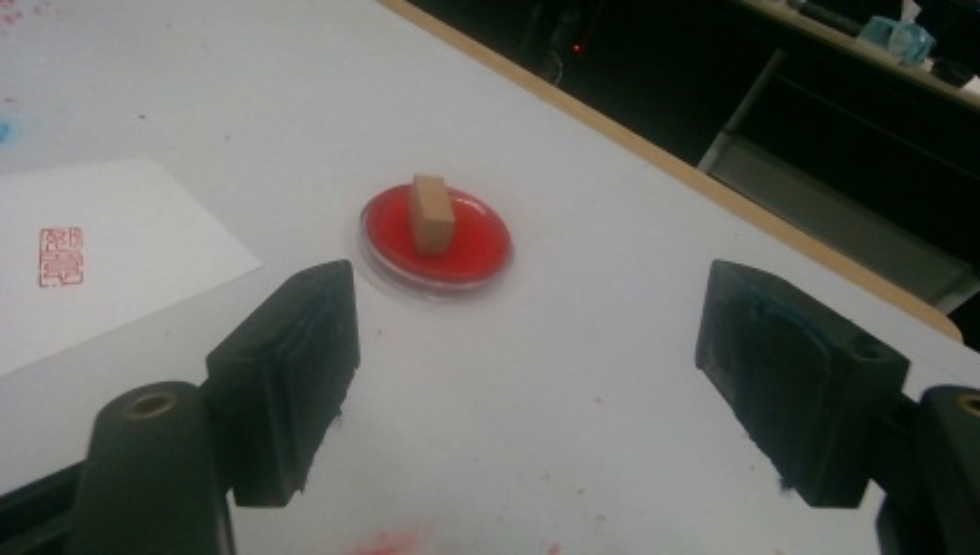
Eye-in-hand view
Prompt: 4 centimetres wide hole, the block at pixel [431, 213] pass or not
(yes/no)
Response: Yes

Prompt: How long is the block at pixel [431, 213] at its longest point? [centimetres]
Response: I'd put the block at pixel [431, 213] at 3.8 centimetres.

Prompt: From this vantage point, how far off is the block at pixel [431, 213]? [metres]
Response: Depth: 0.227 metres.

